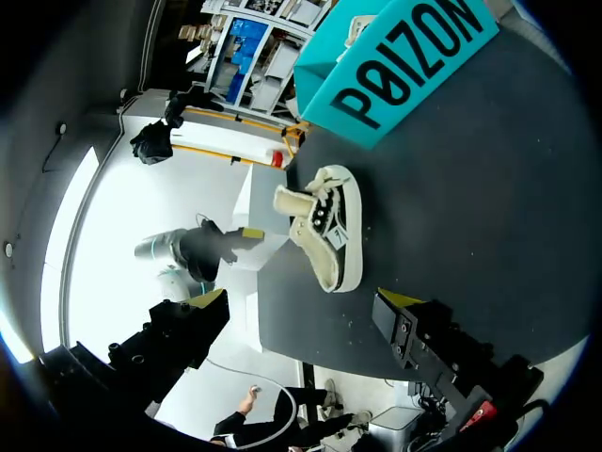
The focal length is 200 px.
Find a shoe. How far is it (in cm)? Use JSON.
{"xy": [324, 235], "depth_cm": 33.2}
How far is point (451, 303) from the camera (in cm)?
17.8
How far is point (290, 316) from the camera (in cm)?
55.5
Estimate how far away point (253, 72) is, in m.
1.67
